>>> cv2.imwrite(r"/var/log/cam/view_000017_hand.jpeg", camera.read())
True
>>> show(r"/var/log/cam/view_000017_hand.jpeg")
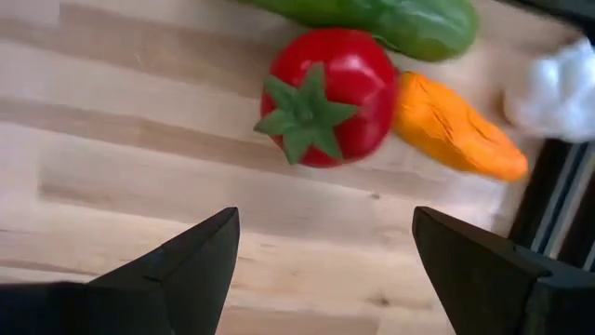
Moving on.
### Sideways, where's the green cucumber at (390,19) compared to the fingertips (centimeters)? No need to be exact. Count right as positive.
+3

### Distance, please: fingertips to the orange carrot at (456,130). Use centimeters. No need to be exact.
11

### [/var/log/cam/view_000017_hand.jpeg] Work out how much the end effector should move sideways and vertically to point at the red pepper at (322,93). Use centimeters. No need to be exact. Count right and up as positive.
+0, +4

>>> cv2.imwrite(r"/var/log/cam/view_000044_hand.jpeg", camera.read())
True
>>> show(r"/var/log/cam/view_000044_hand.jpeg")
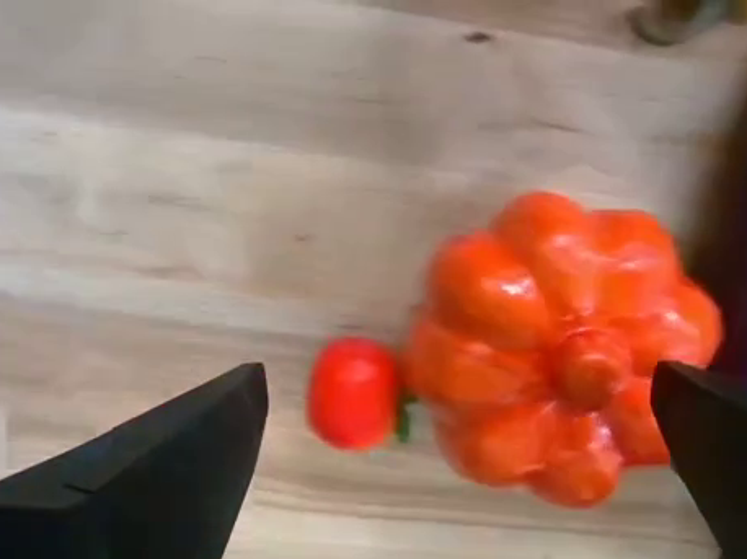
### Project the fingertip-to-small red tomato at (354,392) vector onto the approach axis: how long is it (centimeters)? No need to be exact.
5

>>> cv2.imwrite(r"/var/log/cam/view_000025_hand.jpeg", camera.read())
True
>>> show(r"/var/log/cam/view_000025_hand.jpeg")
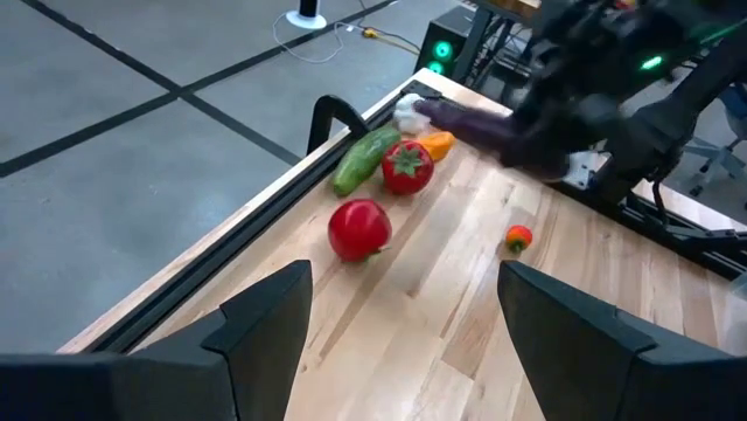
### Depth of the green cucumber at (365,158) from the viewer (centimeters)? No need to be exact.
50

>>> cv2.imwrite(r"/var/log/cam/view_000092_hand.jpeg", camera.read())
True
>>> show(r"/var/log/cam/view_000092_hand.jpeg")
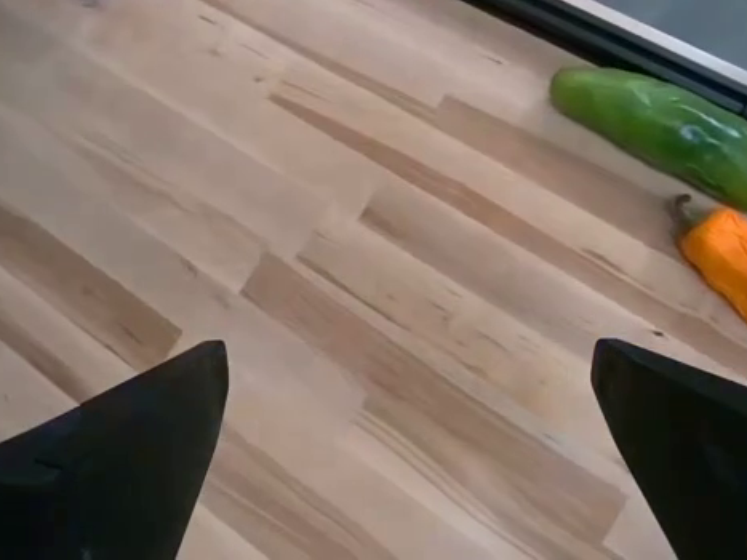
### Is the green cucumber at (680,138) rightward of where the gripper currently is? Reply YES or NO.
YES

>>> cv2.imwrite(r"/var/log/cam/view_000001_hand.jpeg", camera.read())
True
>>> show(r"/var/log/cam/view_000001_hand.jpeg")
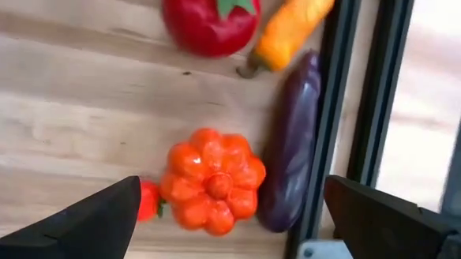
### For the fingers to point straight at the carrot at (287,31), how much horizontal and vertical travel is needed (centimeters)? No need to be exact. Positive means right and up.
+5, +7

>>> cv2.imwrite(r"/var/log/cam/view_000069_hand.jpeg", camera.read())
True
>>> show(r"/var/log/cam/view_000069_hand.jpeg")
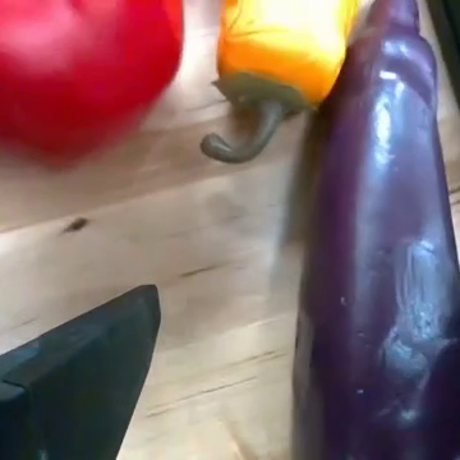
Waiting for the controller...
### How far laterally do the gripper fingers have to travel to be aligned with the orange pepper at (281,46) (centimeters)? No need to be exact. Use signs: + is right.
-1

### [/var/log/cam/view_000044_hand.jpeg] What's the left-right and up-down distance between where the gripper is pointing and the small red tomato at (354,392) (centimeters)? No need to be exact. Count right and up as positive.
-3, -3

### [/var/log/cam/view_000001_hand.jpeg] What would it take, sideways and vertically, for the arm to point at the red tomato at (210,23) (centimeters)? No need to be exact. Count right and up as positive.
-1, +7

